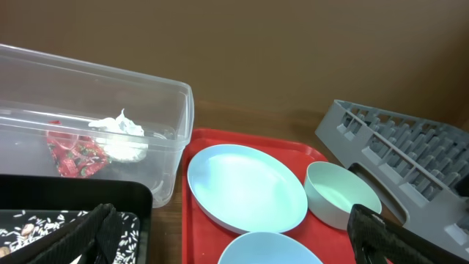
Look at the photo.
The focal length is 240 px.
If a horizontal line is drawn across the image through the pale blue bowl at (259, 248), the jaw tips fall above it.
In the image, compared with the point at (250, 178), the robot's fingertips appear lower.
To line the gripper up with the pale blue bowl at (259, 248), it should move 2.7 cm to the right and 14.9 cm down.
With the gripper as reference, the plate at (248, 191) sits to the right.
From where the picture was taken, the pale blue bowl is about 25.2 cm away.
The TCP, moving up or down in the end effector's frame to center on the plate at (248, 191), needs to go 17.1 cm down.
